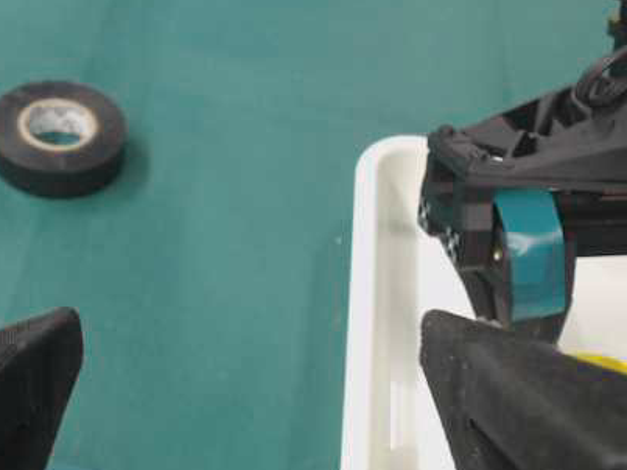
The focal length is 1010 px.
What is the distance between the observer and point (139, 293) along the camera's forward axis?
0.443m

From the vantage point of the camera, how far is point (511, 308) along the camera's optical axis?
12.40 inches

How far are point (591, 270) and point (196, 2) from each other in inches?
10.86

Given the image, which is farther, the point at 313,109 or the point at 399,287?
the point at 313,109

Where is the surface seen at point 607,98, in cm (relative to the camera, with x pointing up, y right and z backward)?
(4.1, 8.9, -31.4)

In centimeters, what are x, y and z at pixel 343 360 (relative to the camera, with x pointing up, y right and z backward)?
(-5.5, 1.3, -44.1)

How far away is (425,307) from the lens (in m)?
0.472

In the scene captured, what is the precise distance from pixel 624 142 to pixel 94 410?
22.4 cm

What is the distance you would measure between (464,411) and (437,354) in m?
0.013

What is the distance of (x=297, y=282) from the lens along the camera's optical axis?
0.467 metres

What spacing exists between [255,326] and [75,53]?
0.664 ft

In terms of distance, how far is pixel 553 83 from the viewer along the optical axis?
0.621 meters

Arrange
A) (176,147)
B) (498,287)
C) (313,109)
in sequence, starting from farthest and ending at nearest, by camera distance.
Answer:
(313,109) → (176,147) → (498,287)

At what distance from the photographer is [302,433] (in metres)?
0.410

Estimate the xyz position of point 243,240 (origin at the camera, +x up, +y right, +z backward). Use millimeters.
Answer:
(-3, -33, -479)

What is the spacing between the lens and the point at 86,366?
41.1cm

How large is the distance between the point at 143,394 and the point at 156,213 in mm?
104

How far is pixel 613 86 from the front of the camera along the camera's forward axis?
0.315 meters

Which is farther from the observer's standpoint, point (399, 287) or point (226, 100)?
point (226, 100)

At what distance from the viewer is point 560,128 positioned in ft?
1.062

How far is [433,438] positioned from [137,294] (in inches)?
5.60

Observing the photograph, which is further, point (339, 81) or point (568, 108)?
point (339, 81)

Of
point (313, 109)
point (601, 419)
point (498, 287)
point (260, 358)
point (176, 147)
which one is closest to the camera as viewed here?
point (601, 419)
